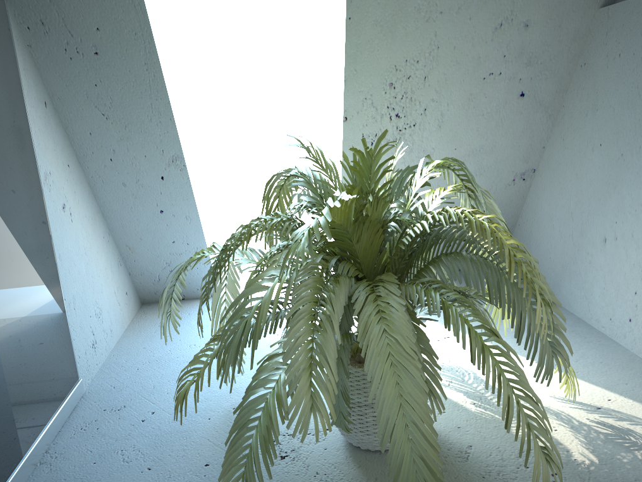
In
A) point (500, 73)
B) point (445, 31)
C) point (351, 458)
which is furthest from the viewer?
point (500, 73)

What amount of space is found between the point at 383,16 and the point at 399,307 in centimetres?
119

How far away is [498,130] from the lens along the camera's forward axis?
2428 millimetres

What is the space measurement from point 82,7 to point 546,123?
6.14ft

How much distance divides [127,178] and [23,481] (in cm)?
124

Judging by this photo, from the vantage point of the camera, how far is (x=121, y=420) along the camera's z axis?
1.86 m

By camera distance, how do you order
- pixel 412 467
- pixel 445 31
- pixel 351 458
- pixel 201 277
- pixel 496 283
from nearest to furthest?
pixel 412 467, pixel 496 283, pixel 351 458, pixel 445 31, pixel 201 277

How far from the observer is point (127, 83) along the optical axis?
2.04 m

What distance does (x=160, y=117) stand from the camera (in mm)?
2167

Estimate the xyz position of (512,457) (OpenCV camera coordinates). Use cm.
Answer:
(52, 58, 151)

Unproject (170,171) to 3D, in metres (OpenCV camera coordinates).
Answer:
(-0.64, -0.30, 2.37)

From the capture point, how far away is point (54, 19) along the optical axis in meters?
1.83

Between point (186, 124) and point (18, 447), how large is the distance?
4.75ft

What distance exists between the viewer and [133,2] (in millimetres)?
1819

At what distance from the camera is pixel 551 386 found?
6.09ft

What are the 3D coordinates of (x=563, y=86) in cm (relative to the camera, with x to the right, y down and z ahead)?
(99, -63, 229)

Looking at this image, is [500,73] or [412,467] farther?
[500,73]

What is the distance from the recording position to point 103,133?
2.19 metres

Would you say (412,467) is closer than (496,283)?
Yes

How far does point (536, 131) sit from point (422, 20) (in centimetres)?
81

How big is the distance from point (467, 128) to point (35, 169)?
5.51ft

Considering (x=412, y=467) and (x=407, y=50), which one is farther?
(x=407, y=50)

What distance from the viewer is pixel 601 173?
2.13 meters
